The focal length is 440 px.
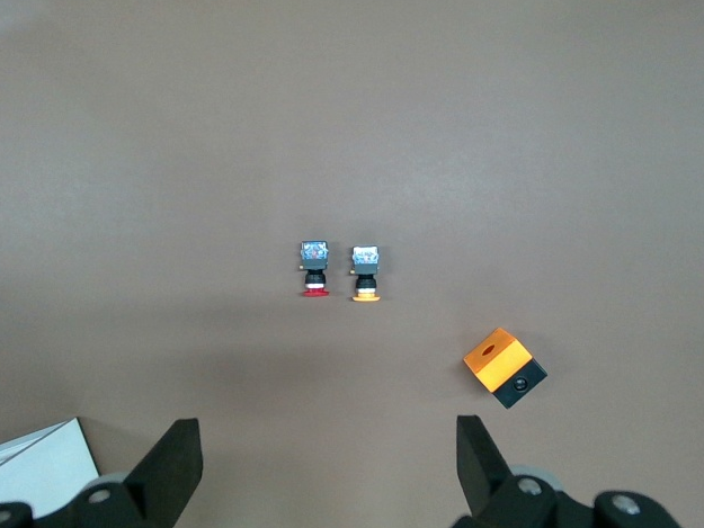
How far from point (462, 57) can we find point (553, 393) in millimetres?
505

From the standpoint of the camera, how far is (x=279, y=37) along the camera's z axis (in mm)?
609

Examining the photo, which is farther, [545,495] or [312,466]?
[312,466]

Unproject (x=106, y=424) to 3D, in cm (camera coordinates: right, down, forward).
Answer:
(-37.2, 24.4, 65.7)

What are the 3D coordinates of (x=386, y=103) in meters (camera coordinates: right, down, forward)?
(0.049, -0.227, 0.613)

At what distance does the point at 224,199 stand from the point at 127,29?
0.27 meters

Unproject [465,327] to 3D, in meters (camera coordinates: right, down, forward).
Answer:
(0.167, 0.093, 0.638)

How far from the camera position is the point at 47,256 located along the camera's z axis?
640mm

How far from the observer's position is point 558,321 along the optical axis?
0.63 meters

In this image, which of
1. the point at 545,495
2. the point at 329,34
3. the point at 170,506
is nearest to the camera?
the point at 545,495

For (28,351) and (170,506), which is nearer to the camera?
(170,506)

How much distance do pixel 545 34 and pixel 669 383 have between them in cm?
54.0

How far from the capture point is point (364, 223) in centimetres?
62.9

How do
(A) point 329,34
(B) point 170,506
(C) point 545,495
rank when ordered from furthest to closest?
(A) point 329,34 → (B) point 170,506 → (C) point 545,495

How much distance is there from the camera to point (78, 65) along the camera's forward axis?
619 mm

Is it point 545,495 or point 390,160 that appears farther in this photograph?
point 390,160

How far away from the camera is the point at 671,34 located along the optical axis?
59.6 centimetres

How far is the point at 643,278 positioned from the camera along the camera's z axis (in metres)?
0.62

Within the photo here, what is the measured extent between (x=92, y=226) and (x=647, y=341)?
832mm

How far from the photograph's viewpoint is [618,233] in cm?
62.1

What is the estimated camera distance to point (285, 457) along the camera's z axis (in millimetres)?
659

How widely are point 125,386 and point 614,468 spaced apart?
749mm

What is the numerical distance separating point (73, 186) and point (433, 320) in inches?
21.95
